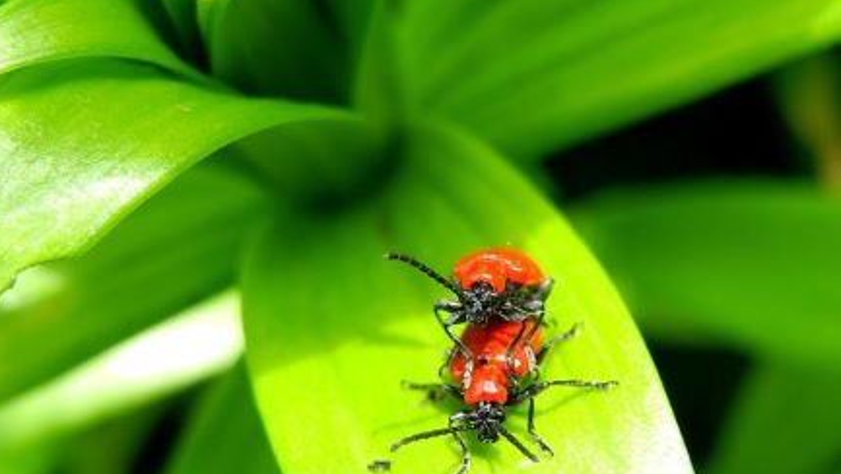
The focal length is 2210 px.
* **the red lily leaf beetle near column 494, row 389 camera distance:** 97mm.
